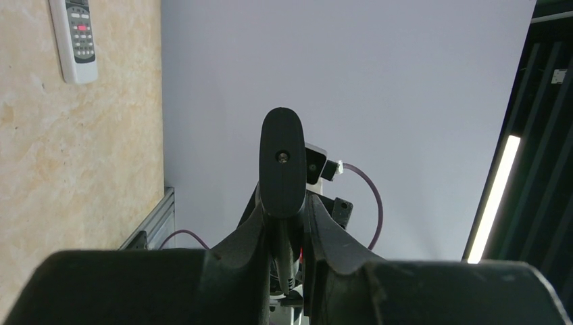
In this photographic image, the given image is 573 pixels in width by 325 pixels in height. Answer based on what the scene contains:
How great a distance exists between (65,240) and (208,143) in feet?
1.465

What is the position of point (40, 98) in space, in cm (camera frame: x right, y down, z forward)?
(-28.6, -7.3, 32.8)

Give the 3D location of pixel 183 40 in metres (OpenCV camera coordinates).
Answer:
(-0.269, -0.302, 0.722)

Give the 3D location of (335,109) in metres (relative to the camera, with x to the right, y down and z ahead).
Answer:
(0.120, -0.144, 0.793)

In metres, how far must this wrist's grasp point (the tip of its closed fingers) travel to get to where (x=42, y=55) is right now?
0.362

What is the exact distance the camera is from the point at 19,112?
0.302 m

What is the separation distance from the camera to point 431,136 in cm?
83.2

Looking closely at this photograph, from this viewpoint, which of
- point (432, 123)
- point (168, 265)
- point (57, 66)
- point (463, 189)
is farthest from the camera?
point (463, 189)

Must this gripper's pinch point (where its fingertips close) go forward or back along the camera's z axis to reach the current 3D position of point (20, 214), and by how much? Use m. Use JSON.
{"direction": "forward", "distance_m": 0.167}

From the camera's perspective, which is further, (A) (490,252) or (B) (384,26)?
(A) (490,252)

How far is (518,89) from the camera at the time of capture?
210.7 centimetres

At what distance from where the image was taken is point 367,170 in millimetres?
851

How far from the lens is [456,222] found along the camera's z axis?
920mm

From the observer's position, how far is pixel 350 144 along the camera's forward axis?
32.46 inches

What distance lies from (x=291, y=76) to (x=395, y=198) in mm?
474

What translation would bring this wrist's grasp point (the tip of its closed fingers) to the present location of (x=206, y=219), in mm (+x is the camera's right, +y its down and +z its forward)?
(-253, 149, 721)

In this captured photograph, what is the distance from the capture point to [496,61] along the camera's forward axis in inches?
30.77

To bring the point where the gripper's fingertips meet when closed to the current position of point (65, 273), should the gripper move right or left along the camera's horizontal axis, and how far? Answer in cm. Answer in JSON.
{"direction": "left", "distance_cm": 2.6}

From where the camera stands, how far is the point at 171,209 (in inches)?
32.94

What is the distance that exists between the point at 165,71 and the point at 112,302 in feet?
2.633

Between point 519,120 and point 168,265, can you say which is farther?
point 519,120

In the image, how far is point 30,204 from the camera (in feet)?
1.074

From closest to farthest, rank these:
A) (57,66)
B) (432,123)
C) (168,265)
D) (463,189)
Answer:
(168,265)
(57,66)
(432,123)
(463,189)

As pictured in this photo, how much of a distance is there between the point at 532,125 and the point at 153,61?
2384mm

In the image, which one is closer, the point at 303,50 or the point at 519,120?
the point at 303,50

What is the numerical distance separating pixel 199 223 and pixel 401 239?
2.074 ft

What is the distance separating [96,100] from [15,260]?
234mm
